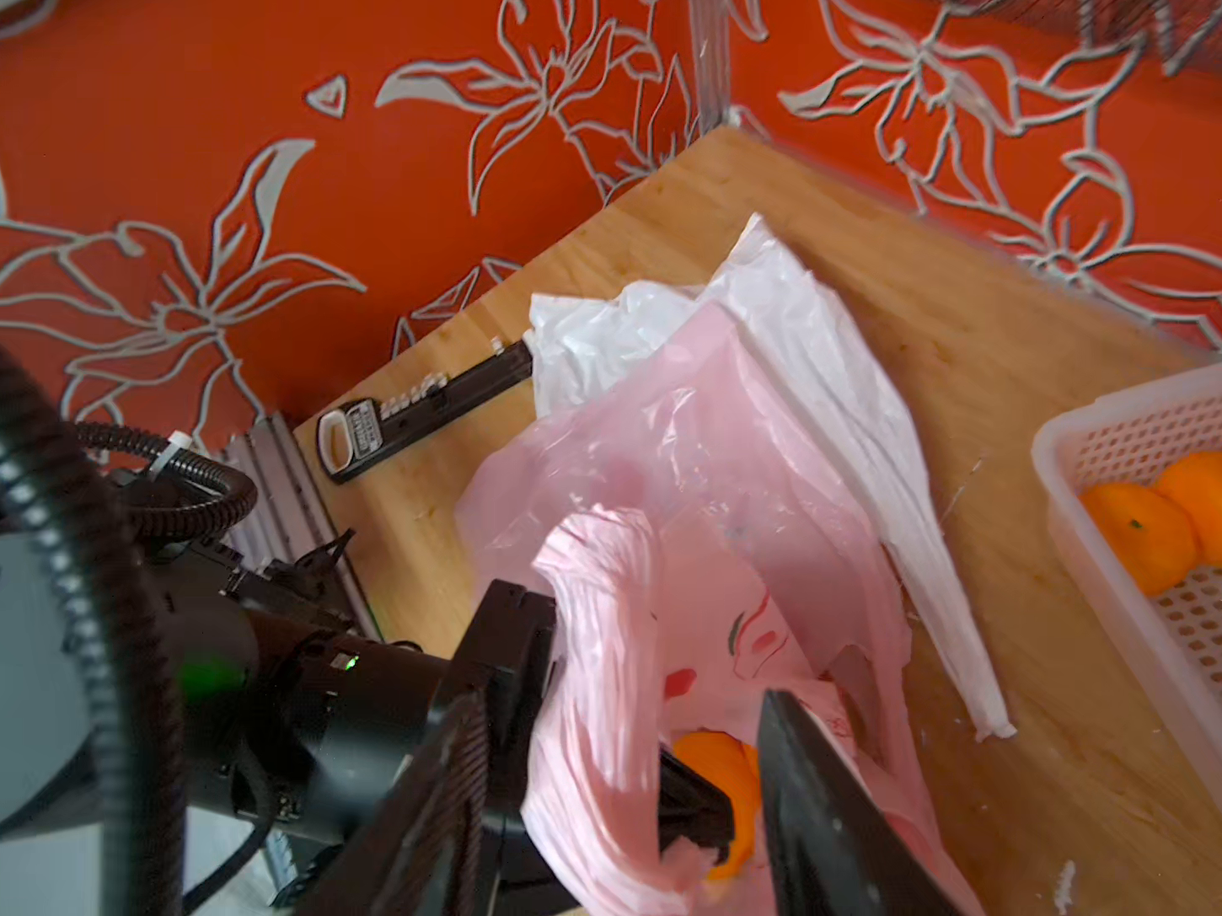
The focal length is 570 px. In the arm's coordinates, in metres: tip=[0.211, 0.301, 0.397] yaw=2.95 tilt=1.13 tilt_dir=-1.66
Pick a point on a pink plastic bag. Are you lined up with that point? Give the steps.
Pink plastic bag: pixel (675, 451)
Where the gripper would land if lowered vertically: (709, 800)
Offset right in the picture ≈ -0.028 m
Offset up in the picture ≈ 0.262 m
Picture right, in the arm's axes = (cos(yaw), sin(yaw)) = (cos(2.95), sin(2.95)) = (-0.982, 0.190)
Picture up, in the arm's axes = (-sin(yaw), cos(yaw)) = (-0.190, -0.982)
Move = offset right * picture right + offset up * picture up = -0.028 * (-0.982, 0.190) + 0.262 * (-0.190, -0.982) = (-0.022, -0.263) m
Target = tip + move = (0.211, 0.301) + (-0.022, -0.263) = (0.189, 0.038) m
Length of the move = sqrt((-0.022)^2 + (-0.263)^2) = 0.264 m
Lined up (within 0.02 m)? 0.264 >= 0.02, so no
